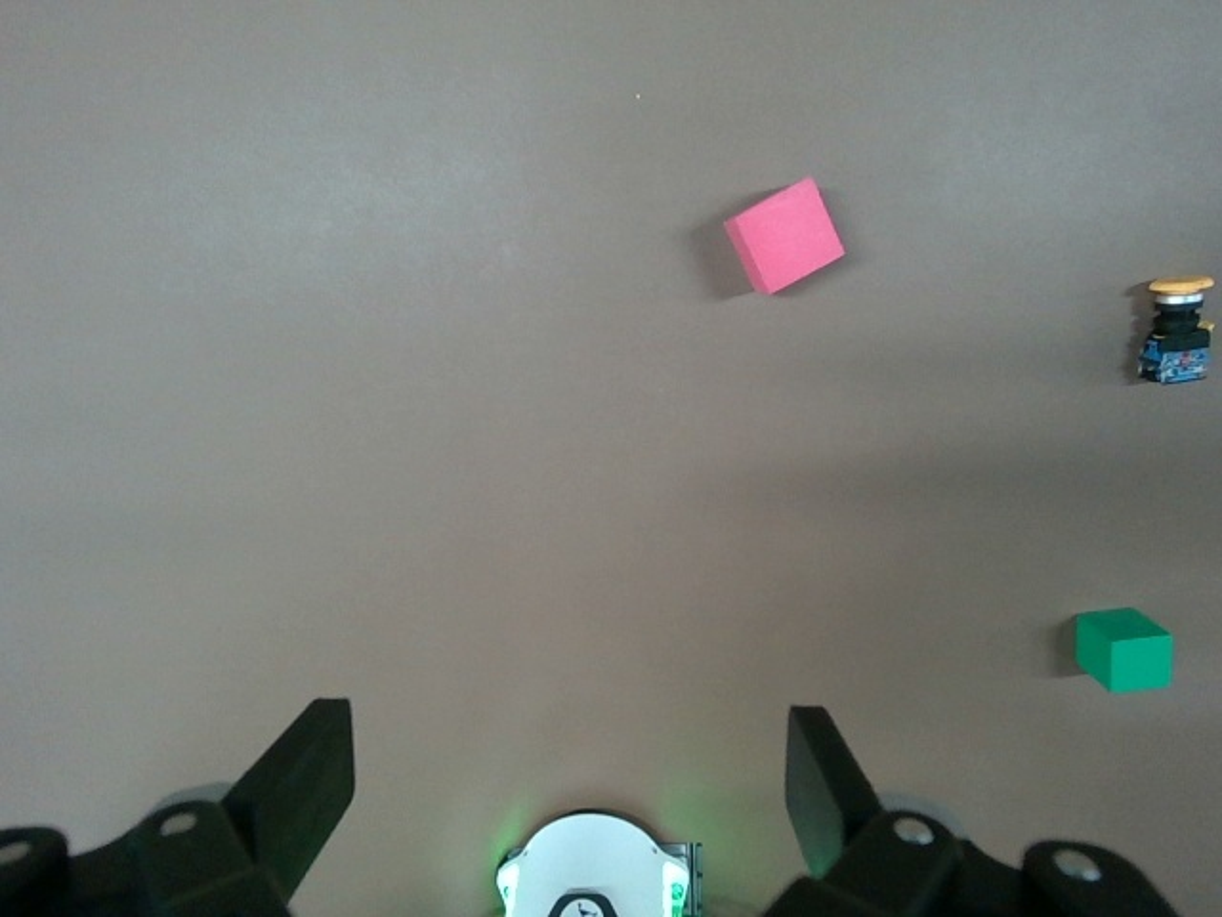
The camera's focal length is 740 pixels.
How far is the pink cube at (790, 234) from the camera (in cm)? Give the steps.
Actual size ≈ 6.4 cm
Edges: (742, 259), (827, 216)
Size in pixels = √((827 - 742)² + (259 - 216)²) = 95 px
Distance from the camera = focal length · actual size / size in pixels = 740 · 6.4 / 95 = 49.9 cm
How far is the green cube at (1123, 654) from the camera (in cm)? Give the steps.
Actual size ≈ 7.1 cm
Edges: (1123, 608), (1123, 690)
Size in pixels = 690 - 608 = 82 px
Distance from the camera = focal length · actual size / size in pixels = 740 · 7.1 / 82 = 64.1 cm
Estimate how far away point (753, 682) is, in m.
0.674
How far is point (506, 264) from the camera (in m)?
0.582
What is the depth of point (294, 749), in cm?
12.7
